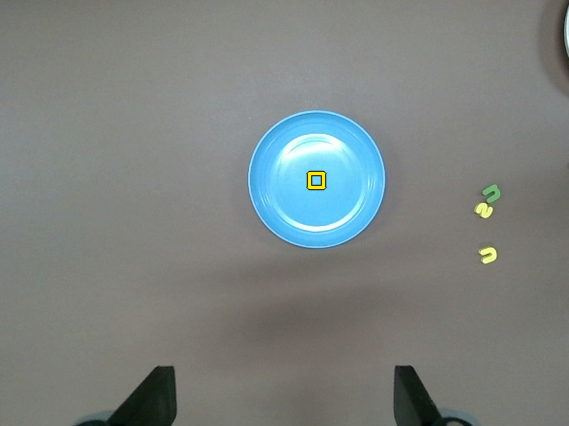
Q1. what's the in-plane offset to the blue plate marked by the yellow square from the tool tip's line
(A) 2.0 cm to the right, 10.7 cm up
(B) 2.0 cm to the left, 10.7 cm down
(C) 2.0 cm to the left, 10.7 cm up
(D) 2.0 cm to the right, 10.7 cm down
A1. A

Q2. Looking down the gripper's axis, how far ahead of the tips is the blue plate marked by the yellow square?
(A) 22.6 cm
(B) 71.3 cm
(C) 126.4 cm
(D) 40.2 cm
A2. D

